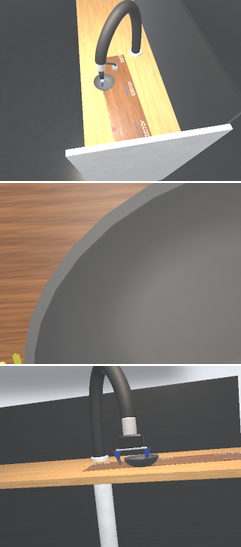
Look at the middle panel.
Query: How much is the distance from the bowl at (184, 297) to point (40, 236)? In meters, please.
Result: 0.062
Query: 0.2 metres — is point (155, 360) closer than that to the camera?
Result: yes
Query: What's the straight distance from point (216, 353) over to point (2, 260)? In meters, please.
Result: 0.101
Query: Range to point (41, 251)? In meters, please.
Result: 0.106
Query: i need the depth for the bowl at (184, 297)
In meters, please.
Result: 0.115
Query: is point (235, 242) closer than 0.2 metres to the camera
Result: yes
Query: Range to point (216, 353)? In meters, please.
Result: 0.129
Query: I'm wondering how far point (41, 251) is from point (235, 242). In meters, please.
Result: 0.073
